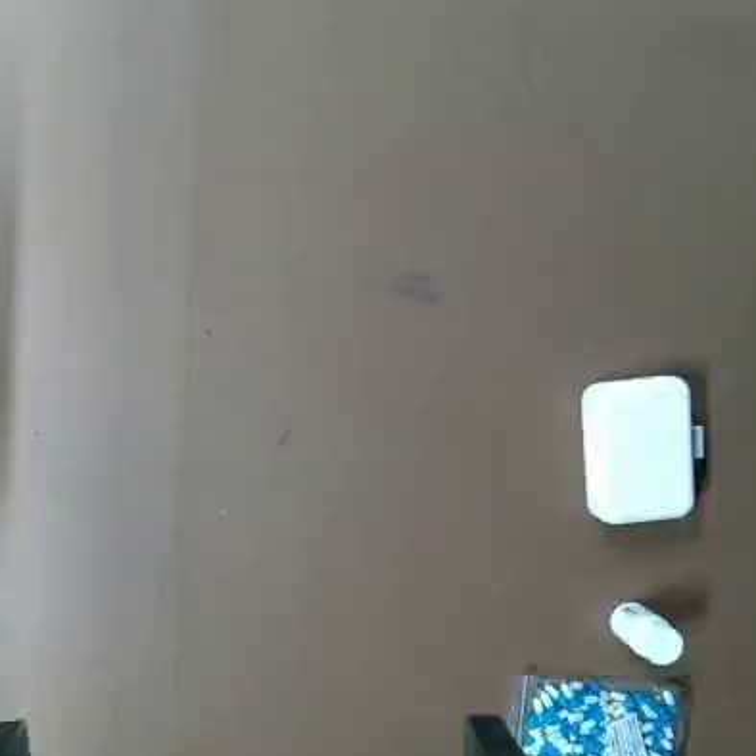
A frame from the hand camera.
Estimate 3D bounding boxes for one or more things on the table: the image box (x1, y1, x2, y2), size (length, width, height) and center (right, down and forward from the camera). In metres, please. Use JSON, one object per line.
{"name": "white round object", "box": [610, 601, 683, 666], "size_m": [0.035, 0.031, 0.056], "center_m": [0.205, 0.196, 0.581]}

